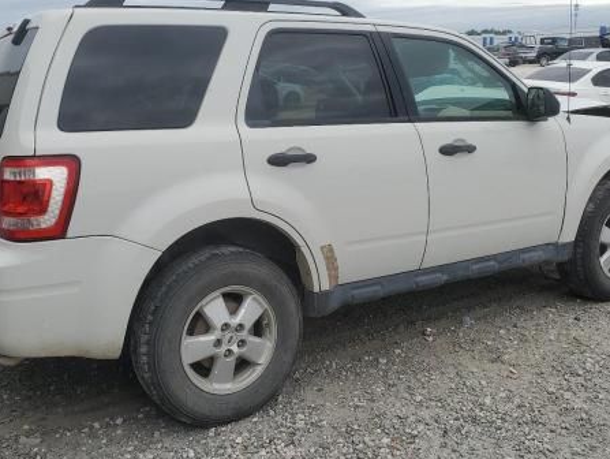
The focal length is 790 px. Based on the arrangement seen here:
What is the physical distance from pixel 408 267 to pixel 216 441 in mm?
1413

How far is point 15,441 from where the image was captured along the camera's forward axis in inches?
140

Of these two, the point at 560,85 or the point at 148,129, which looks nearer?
the point at 148,129

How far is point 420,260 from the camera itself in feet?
14.1

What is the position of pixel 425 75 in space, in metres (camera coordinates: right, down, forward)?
(0.66, -0.85, 4.39)

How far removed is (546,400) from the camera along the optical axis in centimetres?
394

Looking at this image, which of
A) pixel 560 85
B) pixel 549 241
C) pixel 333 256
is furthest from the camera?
pixel 560 85

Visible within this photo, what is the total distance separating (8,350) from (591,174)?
12.1 ft

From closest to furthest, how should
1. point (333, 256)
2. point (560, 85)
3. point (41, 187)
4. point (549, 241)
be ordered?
point (41, 187), point (333, 256), point (549, 241), point (560, 85)

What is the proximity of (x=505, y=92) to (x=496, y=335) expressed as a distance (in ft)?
4.76

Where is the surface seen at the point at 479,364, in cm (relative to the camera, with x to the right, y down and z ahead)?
(95, 74, 441)

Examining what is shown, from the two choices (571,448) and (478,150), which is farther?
(478,150)

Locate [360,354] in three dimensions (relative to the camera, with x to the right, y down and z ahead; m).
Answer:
(0.32, 0.71, 4.55)

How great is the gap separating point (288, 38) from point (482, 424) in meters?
2.04

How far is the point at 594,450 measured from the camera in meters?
3.48

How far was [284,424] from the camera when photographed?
372 centimetres

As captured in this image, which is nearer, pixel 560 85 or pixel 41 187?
pixel 41 187

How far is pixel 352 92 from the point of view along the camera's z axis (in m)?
4.05

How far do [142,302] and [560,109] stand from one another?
2.90 metres

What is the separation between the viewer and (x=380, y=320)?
5.11 m

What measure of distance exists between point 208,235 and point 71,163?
0.79m

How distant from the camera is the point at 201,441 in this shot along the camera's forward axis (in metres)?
3.55

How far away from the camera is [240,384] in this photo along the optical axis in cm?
368
